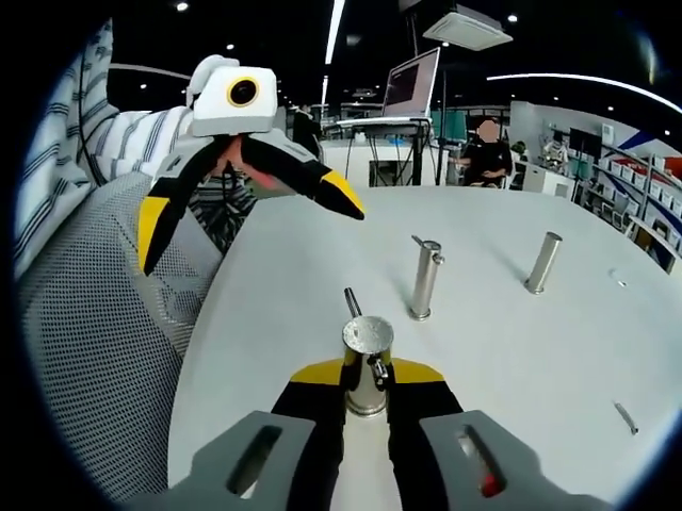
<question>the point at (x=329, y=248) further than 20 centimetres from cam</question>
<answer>Yes</answer>
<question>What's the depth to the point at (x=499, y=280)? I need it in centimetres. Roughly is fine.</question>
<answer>20 centimetres</answer>
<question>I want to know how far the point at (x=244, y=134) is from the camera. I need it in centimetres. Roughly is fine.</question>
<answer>16 centimetres</answer>
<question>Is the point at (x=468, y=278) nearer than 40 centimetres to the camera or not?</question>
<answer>Yes</answer>
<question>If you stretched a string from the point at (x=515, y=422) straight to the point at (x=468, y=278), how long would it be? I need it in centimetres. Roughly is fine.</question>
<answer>15 centimetres</answer>
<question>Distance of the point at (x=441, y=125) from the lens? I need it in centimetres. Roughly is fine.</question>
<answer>146 centimetres</answer>
